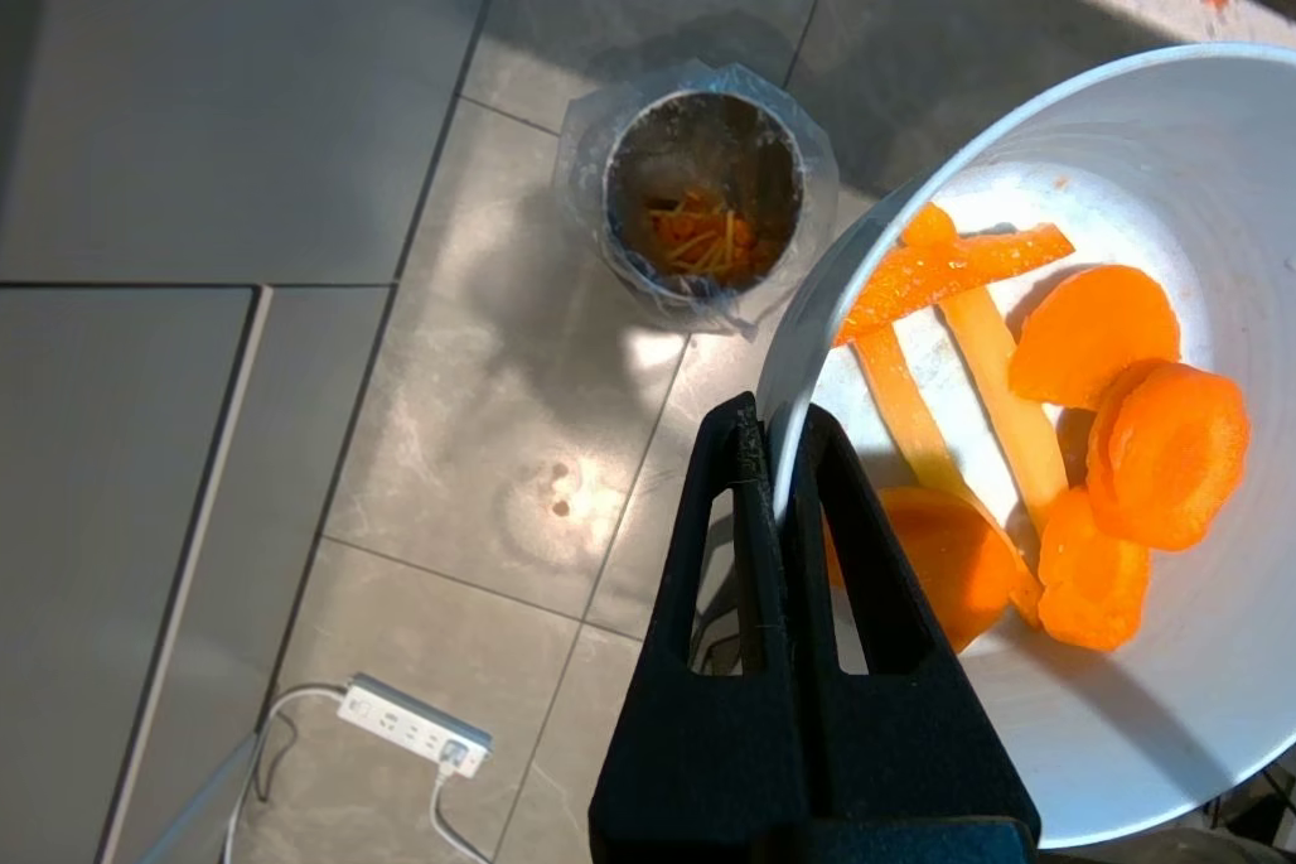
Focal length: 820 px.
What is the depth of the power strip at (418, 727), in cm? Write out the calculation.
Actual size ≈ 21.0 cm
Endpoints: (345, 693), (484, 758)
Size in the image = sqrt((484 - 345)^2 + (758 - 693)^2) = 153 px
Depth = focal length * actual size / size in the image = 820 * 21.0 / 153 = 112.5 cm
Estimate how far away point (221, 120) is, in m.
0.482
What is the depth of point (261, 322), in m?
0.638
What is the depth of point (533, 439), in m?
1.080
